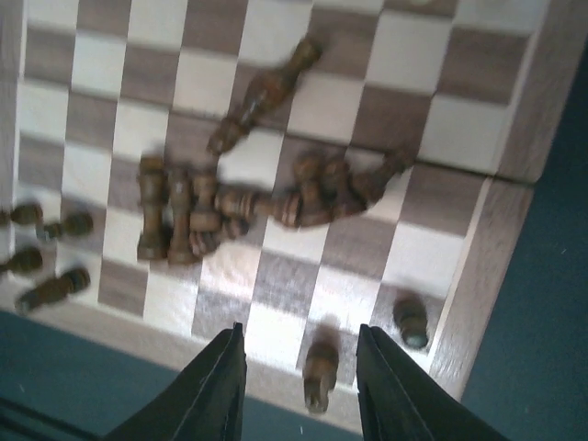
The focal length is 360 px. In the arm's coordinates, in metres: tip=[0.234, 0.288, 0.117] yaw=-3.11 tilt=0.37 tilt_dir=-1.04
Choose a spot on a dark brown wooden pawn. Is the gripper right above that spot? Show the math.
Dark brown wooden pawn: at (53, 289)
Going straight down, the gripper lands at: (331, 267)
Error right in the picture ≈ -0.144 m
Error up in the picture ≈ -0.013 m
Picture right, in the arm's axes = (cos(yaw), sin(yaw)) = (cos(-3.11), sin(-3.11)) = (-1.000, -0.032)
Picture up, in the arm's axes = (-sin(yaw), cos(yaw)) = (0.032, -1.000)
Move = error right · picture right + error up · picture up = -0.144 · (-1.000, -0.032) + (-0.013) · (0.032, -1.000) = (0.144, 0.018) m
Goal = tip + move = (0.234, 0.288) + (0.144, 0.018) = (0.378, 0.306) m
Distance to move = √(0.144² + 0.018²) = 0.145 m
Lined up (within 0.02 m)? 0.145 ≥ 0.02, so no
